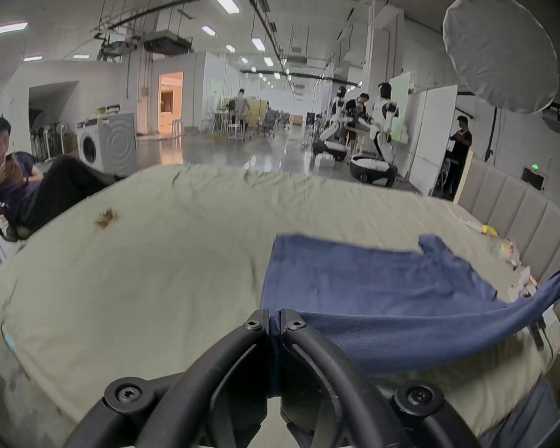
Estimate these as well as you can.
Comparing the spot at [418, 109] with the spot at [268, 176], the object at greater depth is the spot at [418, 109].
Comparing the spot at [338, 162] with the spot at [406, 186], the nearer to the camera is the spot at [406, 186].
The z-distance from the camera to the spot at [122, 311] is 0.27 meters.
The 3D distance between the spot at [338, 162] and the spot at [318, 174] comes to 1.16 meters.
The spot at [318, 174] appears at a camera distance of 3.01 meters.
The z-distance from the camera to the spot at [210, 155] is 3.64 meters.
Taking depth into account, the spot at [122, 311] and the spot at [406, 186] are 3.77 meters apart.
A straight line from the spot at [268, 176] to the spot at [210, 155] would be 3.14 meters long.
